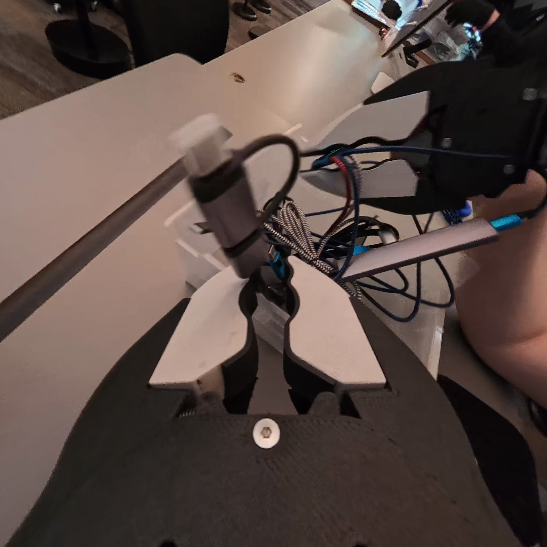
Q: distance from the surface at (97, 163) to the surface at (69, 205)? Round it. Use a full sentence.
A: Between the surface at (97, 163) and the surface at (69, 205), the distance is 0.07 metres.
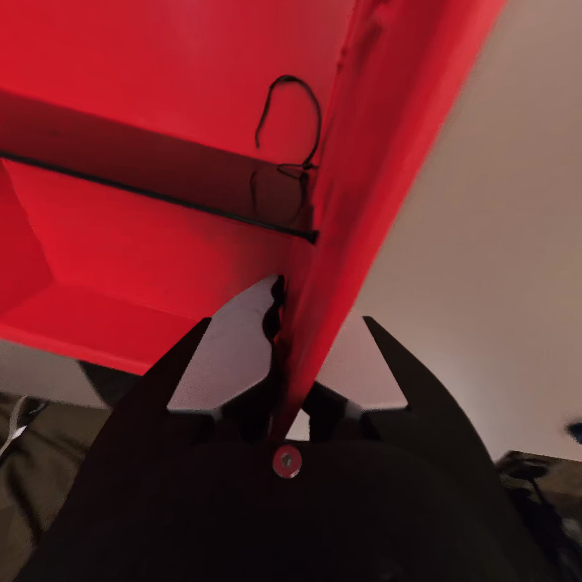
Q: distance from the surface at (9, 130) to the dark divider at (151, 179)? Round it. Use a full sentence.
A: Between the surface at (9, 130) and the dark divider at (151, 179), the distance is 0.07 metres.
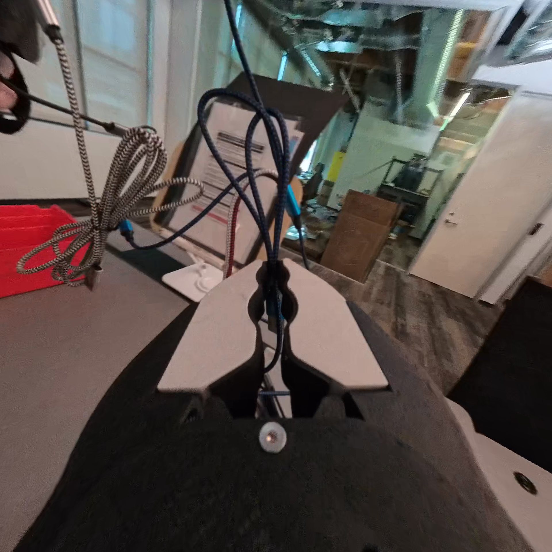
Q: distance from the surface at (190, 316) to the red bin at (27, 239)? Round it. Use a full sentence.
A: Between the surface at (190, 316) and the red bin at (27, 239), the distance is 0.75 metres.
